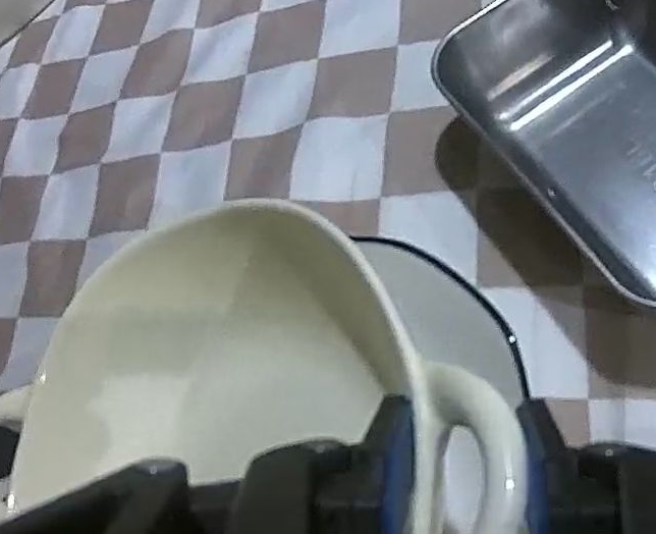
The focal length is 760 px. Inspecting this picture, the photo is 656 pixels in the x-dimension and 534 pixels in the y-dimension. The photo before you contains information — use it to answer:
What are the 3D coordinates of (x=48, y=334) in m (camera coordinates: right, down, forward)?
(-0.134, 0.032, 0.341)

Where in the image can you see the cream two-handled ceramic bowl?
(208, 355)

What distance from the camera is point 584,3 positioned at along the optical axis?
0.27 m

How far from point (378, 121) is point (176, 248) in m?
0.13

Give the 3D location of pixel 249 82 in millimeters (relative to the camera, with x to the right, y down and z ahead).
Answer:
(-40, -88, 357)

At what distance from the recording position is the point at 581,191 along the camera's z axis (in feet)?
0.88

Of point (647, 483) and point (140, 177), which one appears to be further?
point (140, 177)

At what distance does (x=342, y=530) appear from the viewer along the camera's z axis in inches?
3.65

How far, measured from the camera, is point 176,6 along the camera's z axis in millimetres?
404

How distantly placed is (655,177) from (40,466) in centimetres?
23.2

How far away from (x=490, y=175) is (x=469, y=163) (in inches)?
0.43

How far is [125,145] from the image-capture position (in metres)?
0.37

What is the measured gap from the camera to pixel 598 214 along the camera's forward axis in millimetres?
262

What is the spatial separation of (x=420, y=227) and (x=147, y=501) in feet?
0.71

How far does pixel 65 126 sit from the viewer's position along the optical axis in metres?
0.40

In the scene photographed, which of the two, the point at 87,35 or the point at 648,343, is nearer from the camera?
the point at 648,343

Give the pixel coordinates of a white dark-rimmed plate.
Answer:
(457, 304)

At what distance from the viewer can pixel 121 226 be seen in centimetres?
34.8

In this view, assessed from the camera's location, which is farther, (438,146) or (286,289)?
(438,146)
